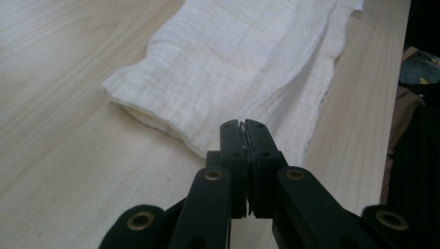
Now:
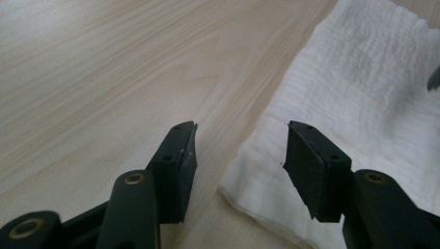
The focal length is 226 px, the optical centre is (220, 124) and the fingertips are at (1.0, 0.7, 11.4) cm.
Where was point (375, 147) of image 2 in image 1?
[248, 62]
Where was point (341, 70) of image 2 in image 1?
[226, 6]
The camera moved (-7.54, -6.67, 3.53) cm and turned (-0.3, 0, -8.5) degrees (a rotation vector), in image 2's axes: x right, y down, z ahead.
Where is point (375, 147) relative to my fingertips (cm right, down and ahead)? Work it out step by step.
Same point in image 1: (248, 62)
Lens distortion: small
With the camera's turn undone = (248, 62) rotated by (0.3, 0, 8.5) degrees = (257, 66)
Shift in x = 257 - 375 = -118 px
Pixels from centre = 257 - 220 = 37 px
Depth = (focal length * move right - pixels from centre * move ahead) / shift = (226 * (-7.54) - 37 * 3.53) / (-118) = (-1704.04 - 130.61) / (-118) = -1834.65 / (-118) = 15.5 cm
Right of the camera = (x - centre x) * depth / focal length = (375 - 220) * 15.5 / 226 = 10.6 cm
Down from the camera = (y - centre y) * depth / focal length = (147 - 124) * 15.5 / 226 = 1.6 cm
Offset = (right, down, depth) - fingertips = (10.6, 1.6, 15.5) - (1.0, 0.7, 11.4) = (9.6, 0.9, 4.1) cm
Between the fingers? no
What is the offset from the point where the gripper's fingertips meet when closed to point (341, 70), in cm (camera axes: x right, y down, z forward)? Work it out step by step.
Same point in image 1: (226, 6)
Lens distortion: small
With the camera's turn undone = (226, 6) rotated by (0.3, 0, 8.5) degrees = (244, 7)
Shift in x = 244 - 341 = -97 px
Pixels from centre = 244 - 220 = 24 px
Depth = (focal length * move right - pixels from centre * move ahead) / shift = (226 * (-7.54) - 24 * 3.53) / (-97) = (-1704.04 - 84.72) / (-97) = -1788.76 / (-97) = 18.4 cm
Right of the camera ≈ 10.0 cm
Down from the camera ≈ -4.5 cm
Offset = (right, down, depth) - fingertips = (10.0, -4.5, 18.4) - (1.0, 0.7, 11.4) = (9.0, -5.2, 7.0) cm
Between the fingers? no
